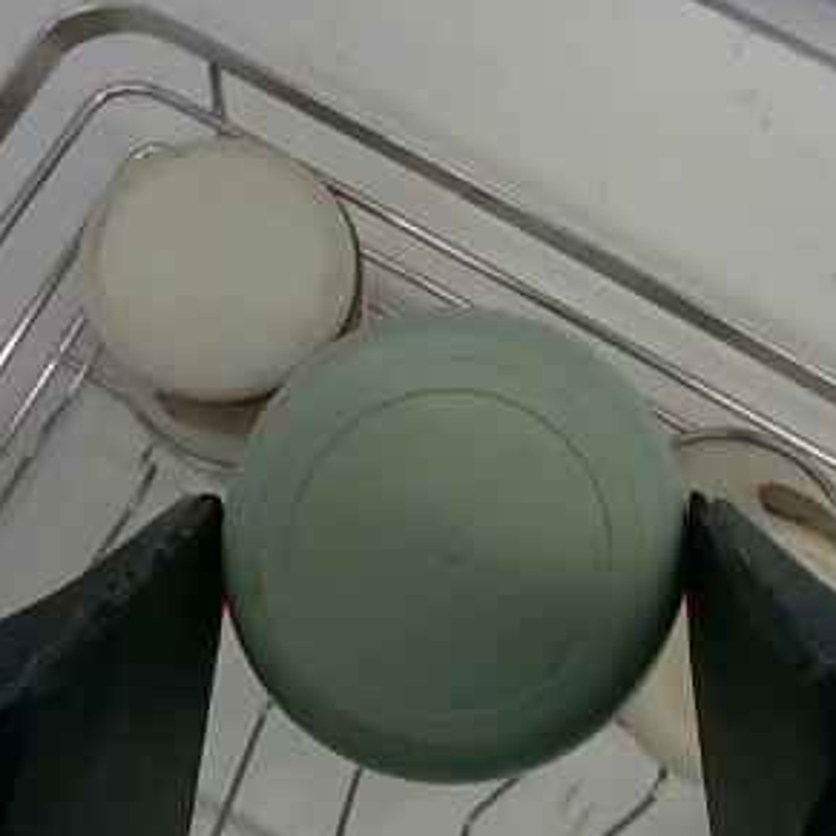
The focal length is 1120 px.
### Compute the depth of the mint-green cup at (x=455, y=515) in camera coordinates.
About 132 mm from the camera.

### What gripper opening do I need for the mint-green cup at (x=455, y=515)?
55 mm or so.

